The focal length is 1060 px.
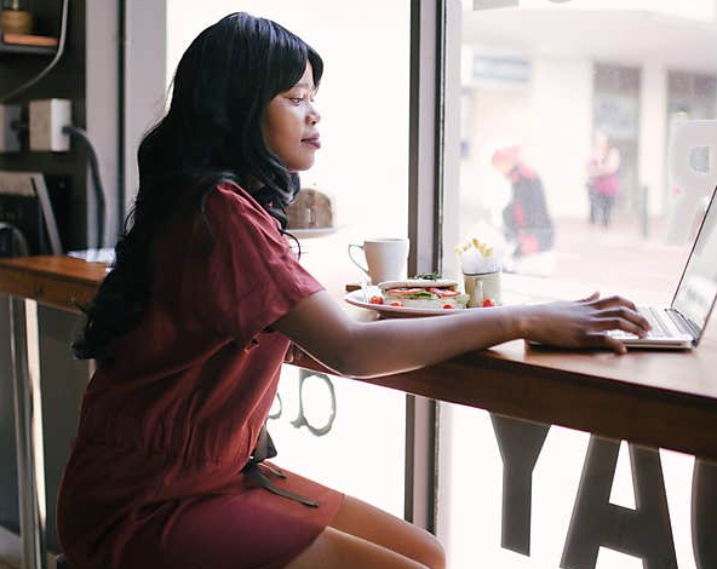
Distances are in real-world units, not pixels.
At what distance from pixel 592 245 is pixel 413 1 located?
2.02 ft

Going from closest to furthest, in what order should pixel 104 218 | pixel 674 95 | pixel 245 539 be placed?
pixel 245 539
pixel 674 95
pixel 104 218

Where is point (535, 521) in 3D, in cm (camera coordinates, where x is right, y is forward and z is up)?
(35, 209, -46)

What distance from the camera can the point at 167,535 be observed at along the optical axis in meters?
1.33

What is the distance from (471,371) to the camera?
52.2 inches

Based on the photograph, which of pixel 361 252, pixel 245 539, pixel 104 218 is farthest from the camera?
pixel 104 218

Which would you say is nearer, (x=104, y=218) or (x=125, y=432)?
(x=125, y=432)

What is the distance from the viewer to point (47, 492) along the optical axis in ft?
9.22

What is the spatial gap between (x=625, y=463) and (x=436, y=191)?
651 mm

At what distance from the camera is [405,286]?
166cm

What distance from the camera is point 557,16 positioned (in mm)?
1949

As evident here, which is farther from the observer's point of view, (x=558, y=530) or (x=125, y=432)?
(x=558, y=530)

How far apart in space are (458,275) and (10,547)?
1619 mm

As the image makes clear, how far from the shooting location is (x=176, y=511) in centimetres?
137

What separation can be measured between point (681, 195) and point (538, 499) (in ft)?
2.16

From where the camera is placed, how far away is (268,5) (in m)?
2.54

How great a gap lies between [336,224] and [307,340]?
2.69ft

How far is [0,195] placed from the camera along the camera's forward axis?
2677mm

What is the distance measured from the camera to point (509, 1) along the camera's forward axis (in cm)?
202

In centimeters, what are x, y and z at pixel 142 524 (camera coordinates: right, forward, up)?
(-28, 135, -31)

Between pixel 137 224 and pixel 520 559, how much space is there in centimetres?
113

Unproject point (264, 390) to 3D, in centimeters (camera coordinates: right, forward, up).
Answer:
(-13, 149, -15)

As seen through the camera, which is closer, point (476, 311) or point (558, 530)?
point (476, 311)
